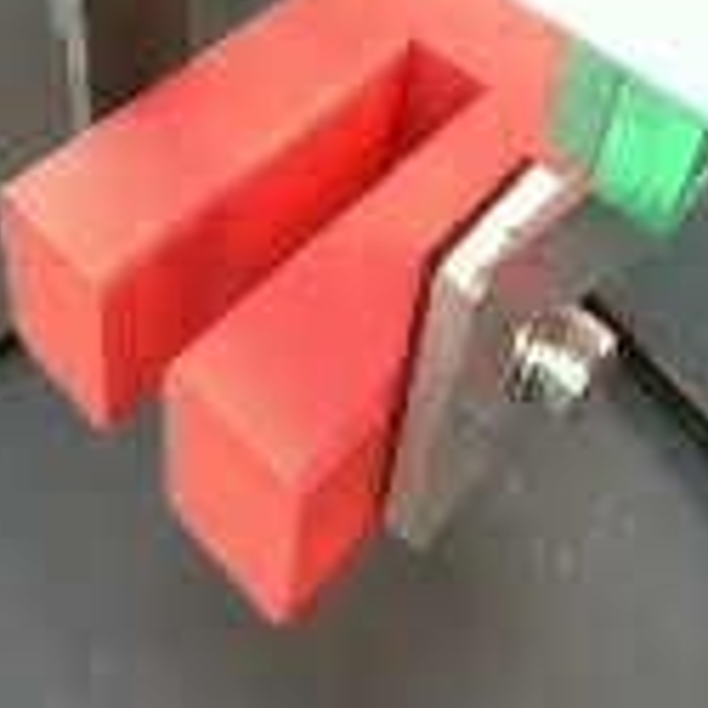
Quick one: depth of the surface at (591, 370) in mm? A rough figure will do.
114
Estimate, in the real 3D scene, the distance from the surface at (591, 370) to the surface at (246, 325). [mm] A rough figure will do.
48
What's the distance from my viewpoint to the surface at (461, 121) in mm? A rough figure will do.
168
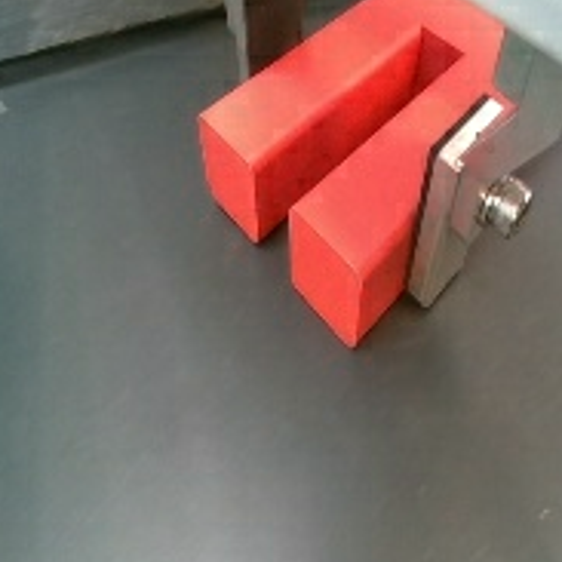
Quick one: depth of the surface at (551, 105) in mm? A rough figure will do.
95
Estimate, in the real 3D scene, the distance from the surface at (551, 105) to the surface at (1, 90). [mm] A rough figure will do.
194
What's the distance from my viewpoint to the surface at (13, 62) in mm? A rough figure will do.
191
